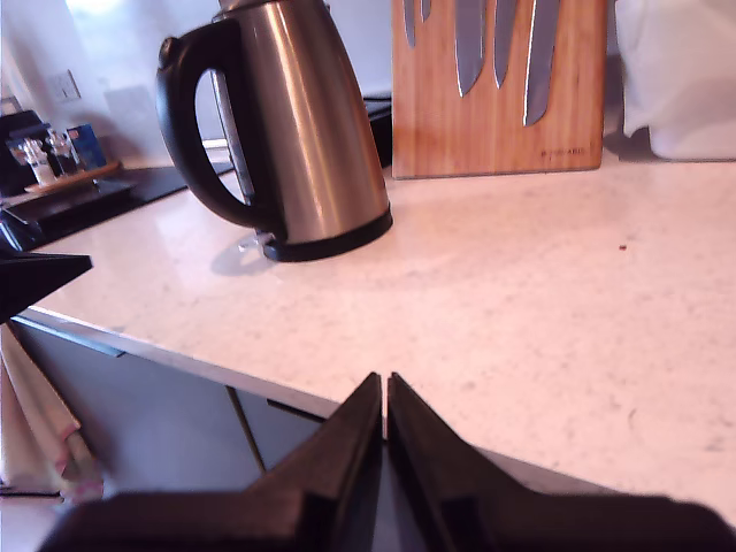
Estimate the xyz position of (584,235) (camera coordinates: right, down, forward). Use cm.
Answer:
(18.2, -3.6, 45.6)

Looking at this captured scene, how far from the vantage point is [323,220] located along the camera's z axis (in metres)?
0.53

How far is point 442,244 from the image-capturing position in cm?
50.7

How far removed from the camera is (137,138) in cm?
144.8

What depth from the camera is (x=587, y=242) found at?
0.44 m

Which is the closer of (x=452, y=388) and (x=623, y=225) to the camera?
(x=452, y=388)

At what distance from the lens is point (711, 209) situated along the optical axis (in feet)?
1.47

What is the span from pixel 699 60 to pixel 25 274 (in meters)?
0.63

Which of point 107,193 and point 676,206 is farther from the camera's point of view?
point 107,193

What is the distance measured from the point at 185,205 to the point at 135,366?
1.590ft

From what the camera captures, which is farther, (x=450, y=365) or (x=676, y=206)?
(x=676, y=206)

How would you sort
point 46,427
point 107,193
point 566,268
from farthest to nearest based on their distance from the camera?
point 107,193, point 46,427, point 566,268

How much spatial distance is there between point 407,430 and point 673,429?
0.20 metres

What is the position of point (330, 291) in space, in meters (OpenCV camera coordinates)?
(-0.039, 0.014, 0.464)

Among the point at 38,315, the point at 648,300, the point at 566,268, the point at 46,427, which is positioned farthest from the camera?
the point at 46,427

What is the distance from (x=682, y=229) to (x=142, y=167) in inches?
55.87

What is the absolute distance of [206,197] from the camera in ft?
1.56

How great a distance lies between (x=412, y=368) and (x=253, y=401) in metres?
0.13

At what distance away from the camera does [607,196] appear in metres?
0.53

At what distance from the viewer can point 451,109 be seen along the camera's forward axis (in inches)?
27.41

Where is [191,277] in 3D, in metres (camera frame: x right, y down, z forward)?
(-0.201, 0.002, 0.573)

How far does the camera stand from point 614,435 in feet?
0.81

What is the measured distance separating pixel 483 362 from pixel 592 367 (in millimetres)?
61
